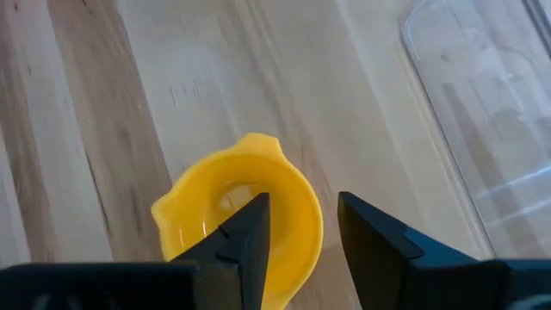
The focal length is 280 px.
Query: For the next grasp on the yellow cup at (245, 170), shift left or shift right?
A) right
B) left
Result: B) left
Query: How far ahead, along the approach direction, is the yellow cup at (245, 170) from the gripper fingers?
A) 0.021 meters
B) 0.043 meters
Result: B) 0.043 meters
